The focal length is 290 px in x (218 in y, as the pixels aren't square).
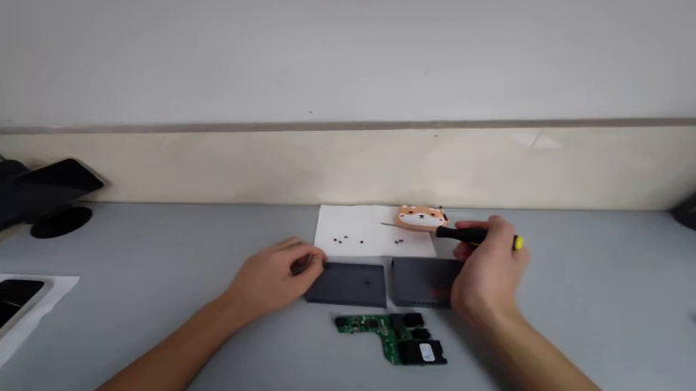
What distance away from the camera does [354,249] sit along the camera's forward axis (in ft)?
1.352

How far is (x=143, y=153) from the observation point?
40.4 centimetres

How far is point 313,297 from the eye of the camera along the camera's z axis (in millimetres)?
346

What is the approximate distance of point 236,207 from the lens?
0.491 m

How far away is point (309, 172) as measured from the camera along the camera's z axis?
0.426 metres

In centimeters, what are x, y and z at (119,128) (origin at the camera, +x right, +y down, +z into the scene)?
(-32.0, -12.3, 37.7)

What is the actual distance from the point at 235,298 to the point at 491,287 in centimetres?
25.2

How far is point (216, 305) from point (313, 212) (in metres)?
0.229

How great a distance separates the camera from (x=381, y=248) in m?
0.416

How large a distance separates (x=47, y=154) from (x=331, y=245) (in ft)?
1.557

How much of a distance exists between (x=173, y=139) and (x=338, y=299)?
356 millimetres

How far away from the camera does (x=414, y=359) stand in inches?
11.53

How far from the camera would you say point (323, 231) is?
17.32 inches

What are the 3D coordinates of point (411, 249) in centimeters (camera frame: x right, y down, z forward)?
(8.6, 9.9, 41.9)

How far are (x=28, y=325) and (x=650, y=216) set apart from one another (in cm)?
87.0

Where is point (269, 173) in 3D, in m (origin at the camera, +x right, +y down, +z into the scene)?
(-0.119, -0.043, 0.428)

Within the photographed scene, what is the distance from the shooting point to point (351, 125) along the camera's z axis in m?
0.380
